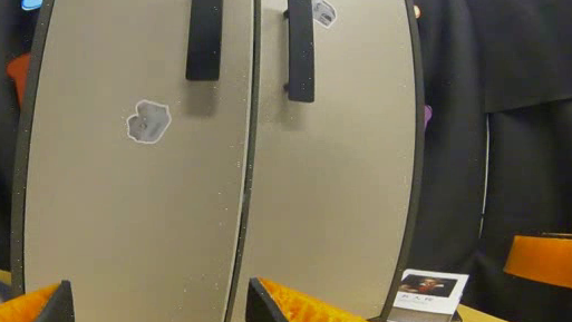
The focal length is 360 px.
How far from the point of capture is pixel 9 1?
66.0cm

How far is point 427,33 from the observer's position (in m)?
1.011

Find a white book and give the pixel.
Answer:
[427,295]

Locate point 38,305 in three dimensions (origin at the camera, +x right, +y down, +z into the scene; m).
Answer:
(-0.091, 0.071, 0.107)

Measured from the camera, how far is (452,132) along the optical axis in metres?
1.024

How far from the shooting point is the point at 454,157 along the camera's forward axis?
103.3 centimetres

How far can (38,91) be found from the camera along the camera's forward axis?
0.974 feet

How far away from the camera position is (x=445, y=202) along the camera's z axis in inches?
40.95

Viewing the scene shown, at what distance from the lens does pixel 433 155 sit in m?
1.012

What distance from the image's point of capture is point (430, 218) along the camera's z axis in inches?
40.63
